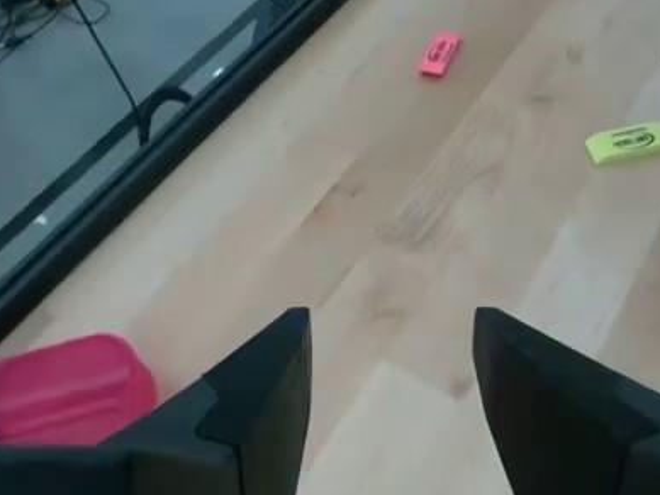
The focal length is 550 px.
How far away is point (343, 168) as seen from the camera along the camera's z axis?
1.225 feet

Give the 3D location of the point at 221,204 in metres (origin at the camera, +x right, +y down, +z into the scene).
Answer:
(-0.073, -0.029, 0.375)

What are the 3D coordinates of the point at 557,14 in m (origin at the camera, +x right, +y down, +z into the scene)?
(0.179, -0.184, 0.422)

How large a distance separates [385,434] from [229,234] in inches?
6.41

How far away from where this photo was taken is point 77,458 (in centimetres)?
3.6

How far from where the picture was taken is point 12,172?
1.768 m

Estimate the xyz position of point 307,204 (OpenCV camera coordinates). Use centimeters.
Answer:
(-1.4, -2.8, 36.2)

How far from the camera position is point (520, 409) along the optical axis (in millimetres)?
84

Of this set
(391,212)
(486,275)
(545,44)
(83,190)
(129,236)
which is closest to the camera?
(486,275)

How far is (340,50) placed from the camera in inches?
17.54

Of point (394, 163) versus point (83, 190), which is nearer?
point (394, 163)

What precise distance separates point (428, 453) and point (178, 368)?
0.145 m

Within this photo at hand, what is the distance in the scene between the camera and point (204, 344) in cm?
31.9

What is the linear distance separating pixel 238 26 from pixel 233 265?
182.7 centimetres

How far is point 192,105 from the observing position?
1.332 feet

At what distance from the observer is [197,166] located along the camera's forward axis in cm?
39.9

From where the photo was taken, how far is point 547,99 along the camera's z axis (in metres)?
0.376

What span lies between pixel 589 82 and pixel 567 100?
0.024 m

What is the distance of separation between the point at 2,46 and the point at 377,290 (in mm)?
2414

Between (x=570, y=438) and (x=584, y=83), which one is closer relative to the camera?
(x=570, y=438)

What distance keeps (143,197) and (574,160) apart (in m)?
0.291

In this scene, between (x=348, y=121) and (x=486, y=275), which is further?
(x=348, y=121)

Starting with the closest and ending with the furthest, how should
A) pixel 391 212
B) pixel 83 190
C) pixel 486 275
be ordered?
pixel 486 275
pixel 391 212
pixel 83 190
